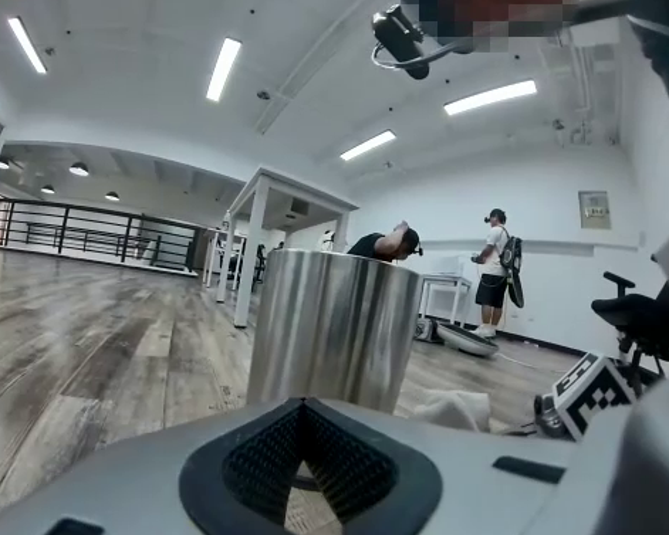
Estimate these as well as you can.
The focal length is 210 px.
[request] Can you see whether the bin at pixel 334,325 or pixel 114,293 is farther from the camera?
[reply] Of the pair the bin at pixel 334,325 and pixel 114,293, the one farther out is pixel 114,293.
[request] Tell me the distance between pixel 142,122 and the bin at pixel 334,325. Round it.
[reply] The estimated distance from the bin at pixel 334,325 to pixel 142,122 is 5.1 meters.
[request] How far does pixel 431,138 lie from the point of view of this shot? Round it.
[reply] Pixel 431,138 appears at a camera distance of 3.7 meters.
